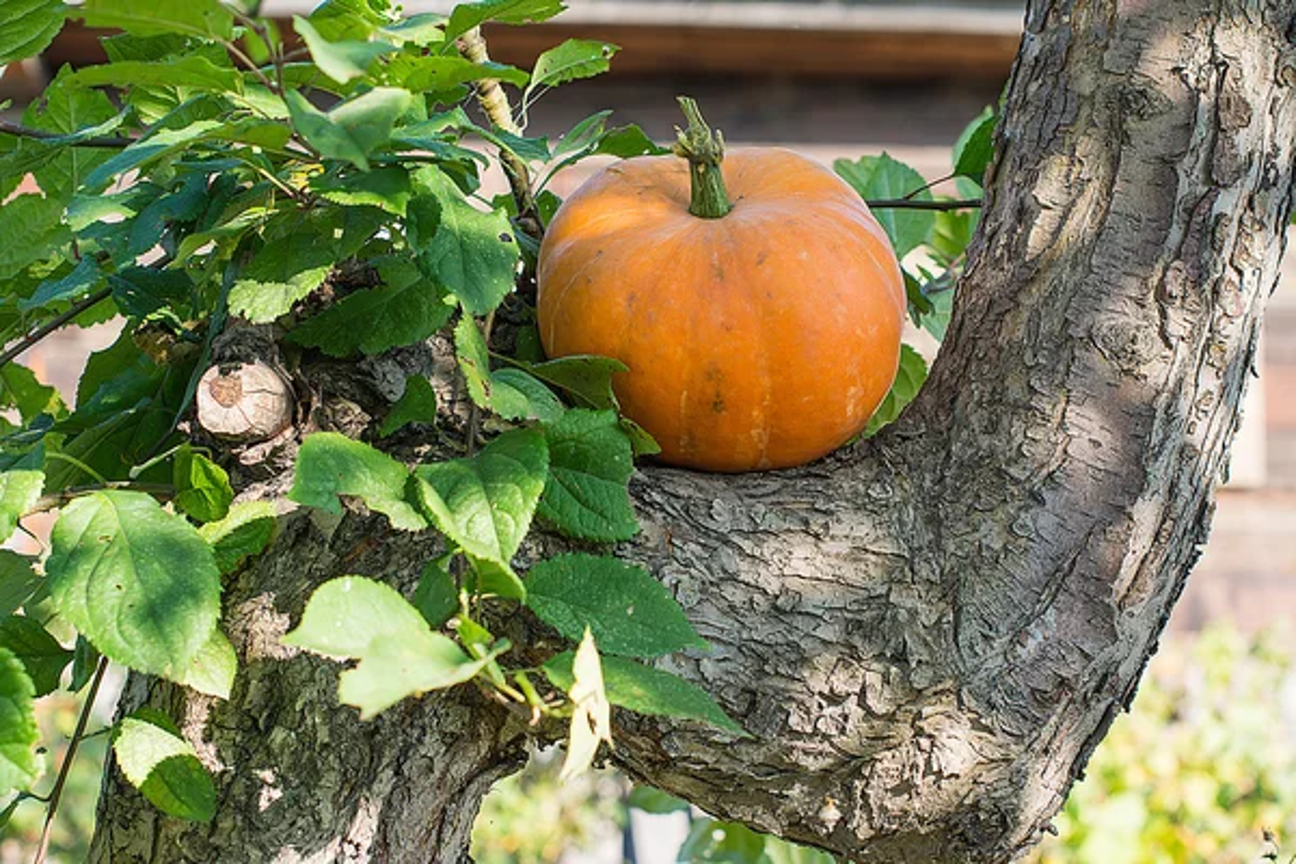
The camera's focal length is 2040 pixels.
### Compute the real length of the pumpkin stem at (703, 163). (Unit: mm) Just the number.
67

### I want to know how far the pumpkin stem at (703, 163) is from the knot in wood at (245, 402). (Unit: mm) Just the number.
275

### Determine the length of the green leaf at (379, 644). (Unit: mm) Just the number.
67

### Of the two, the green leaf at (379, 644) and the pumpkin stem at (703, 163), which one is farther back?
pumpkin stem

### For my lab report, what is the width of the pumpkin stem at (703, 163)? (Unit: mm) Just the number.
18

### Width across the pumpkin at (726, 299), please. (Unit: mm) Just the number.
174

